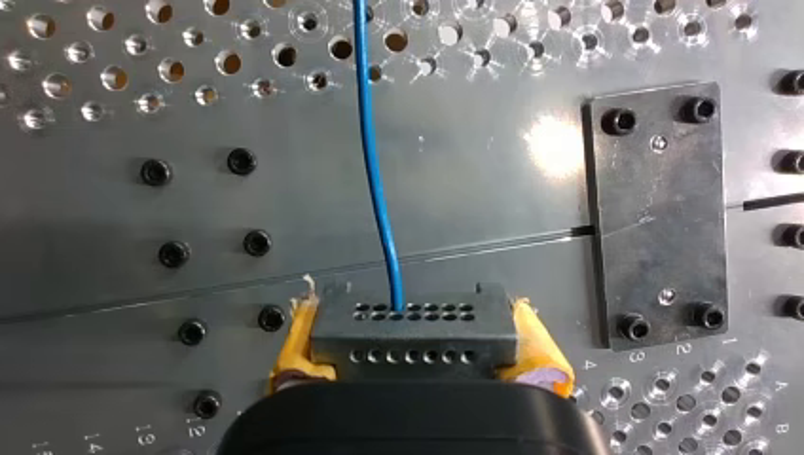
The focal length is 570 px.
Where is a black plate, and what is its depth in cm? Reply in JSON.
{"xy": [658, 215], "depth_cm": 22.1}
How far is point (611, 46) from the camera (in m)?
0.213
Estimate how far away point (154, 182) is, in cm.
20.6
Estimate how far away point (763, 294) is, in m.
0.236
